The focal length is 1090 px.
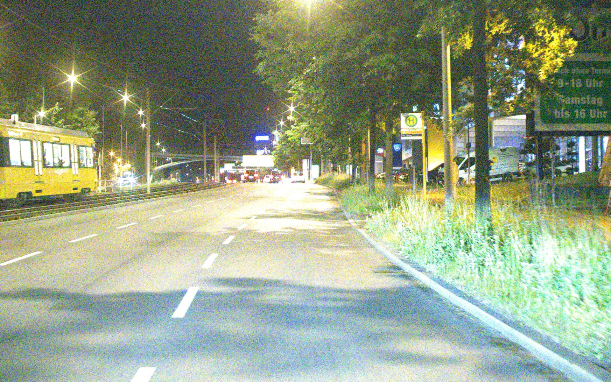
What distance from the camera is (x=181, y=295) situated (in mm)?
13731

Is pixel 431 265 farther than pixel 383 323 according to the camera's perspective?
Yes

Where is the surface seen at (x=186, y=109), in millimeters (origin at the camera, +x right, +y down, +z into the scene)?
(-8325, -5443, 77390)

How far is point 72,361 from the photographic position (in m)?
8.91

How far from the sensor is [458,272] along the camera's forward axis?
14672 millimetres

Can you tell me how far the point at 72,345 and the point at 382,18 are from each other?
27.4 m

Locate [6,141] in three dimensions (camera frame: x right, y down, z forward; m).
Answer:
(-11.81, -1.81, 43.44)

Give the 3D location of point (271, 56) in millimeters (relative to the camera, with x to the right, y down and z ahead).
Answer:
(-1144, -4662, 39145)

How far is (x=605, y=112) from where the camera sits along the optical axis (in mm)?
41183

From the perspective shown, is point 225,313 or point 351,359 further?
point 225,313

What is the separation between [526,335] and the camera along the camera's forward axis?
9.97 m

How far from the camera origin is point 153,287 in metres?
14.5

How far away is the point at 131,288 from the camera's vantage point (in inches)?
566

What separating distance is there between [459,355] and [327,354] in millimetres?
1131

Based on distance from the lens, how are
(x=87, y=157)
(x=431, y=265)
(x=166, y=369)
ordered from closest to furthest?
1. (x=166, y=369)
2. (x=431, y=265)
3. (x=87, y=157)

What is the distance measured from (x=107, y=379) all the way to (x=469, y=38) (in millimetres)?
15203

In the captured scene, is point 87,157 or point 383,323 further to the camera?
point 87,157

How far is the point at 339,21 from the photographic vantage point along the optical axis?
37.5 metres

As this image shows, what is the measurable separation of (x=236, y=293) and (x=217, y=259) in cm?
548

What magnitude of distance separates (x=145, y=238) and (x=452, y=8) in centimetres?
903

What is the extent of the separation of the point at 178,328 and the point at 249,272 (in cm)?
624

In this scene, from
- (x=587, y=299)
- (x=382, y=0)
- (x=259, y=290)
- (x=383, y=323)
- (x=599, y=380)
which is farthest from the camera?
(x=382, y=0)

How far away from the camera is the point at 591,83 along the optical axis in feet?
135
